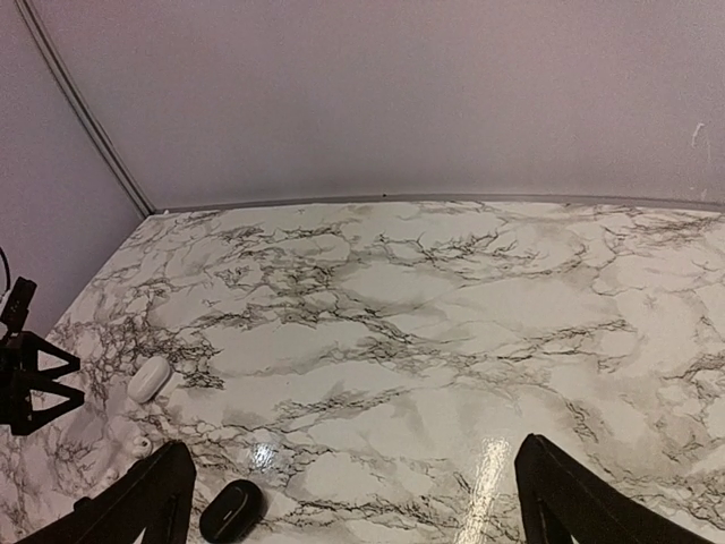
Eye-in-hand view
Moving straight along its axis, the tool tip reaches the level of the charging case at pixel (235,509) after 0.092 m.
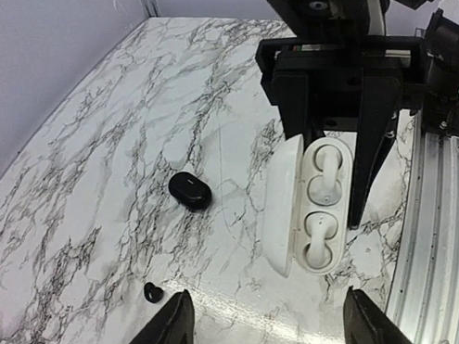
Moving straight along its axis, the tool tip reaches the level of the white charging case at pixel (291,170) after 0.055 m.
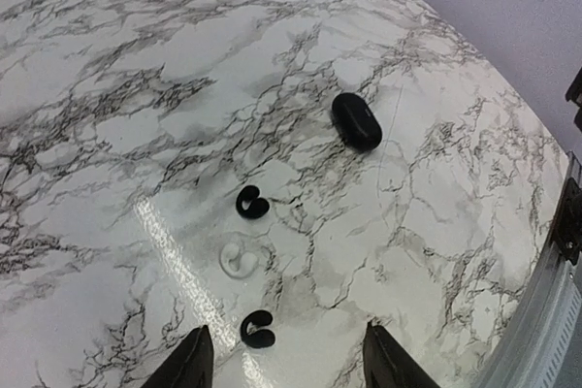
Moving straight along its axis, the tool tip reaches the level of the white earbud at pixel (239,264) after 0.117 m.
